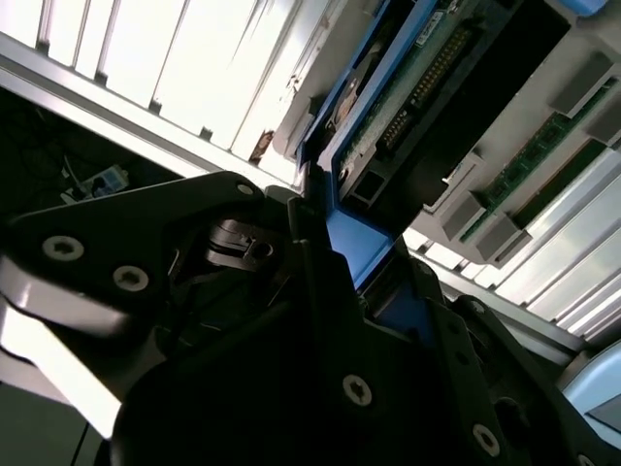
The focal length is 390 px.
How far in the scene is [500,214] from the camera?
297mm

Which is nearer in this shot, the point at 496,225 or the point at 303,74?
the point at 303,74

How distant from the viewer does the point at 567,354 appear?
1.270 ft

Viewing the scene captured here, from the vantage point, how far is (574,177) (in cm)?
26.6

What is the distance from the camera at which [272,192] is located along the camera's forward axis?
127 mm

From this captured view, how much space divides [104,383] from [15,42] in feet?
0.97

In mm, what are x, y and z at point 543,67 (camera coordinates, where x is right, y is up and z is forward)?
(151, 105, 244)

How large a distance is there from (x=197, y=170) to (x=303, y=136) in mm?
95

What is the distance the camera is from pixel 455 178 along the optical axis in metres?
0.28

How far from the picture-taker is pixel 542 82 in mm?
248

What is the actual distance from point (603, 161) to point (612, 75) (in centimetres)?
8.2

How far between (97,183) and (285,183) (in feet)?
3.69

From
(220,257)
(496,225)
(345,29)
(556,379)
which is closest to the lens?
(220,257)

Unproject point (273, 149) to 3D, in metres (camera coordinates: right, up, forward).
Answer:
(-0.027, 0.061, 0.288)

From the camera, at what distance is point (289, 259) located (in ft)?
0.32

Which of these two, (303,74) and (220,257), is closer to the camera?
(220,257)

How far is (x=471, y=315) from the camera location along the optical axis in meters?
0.12

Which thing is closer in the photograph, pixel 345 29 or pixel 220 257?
pixel 220 257

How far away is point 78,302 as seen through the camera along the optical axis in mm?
62

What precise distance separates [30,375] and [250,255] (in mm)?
56

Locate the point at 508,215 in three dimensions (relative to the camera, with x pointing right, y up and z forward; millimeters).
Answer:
(156, 12, 298)

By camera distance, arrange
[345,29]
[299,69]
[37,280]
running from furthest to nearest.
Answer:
1. [299,69]
2. [345,29]
3. [37,280]

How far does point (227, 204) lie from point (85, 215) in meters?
0.04
